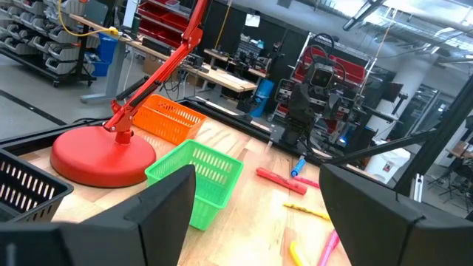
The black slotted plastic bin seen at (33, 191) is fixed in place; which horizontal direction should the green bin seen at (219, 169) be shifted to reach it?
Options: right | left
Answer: left
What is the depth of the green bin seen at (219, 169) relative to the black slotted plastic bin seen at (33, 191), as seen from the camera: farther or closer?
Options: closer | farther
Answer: farther
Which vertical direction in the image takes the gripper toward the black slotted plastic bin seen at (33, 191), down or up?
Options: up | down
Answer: down
